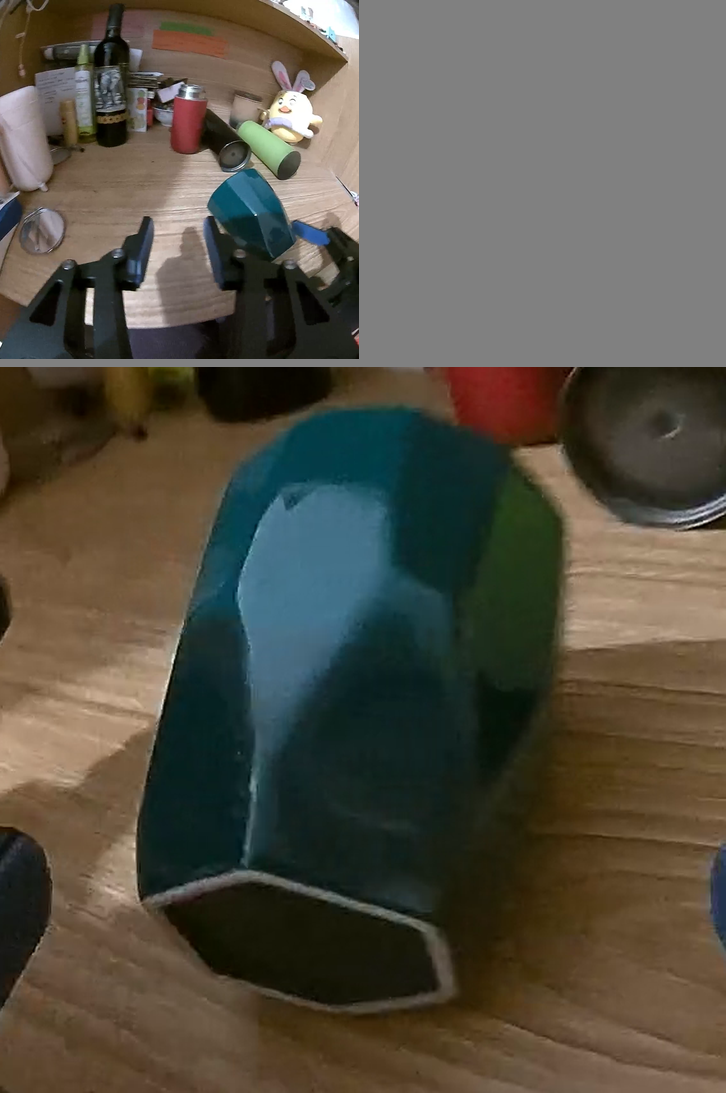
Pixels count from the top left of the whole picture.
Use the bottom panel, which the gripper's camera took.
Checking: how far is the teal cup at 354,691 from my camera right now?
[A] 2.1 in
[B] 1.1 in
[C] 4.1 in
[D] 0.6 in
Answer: [C]
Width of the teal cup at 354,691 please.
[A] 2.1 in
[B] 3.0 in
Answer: [A]
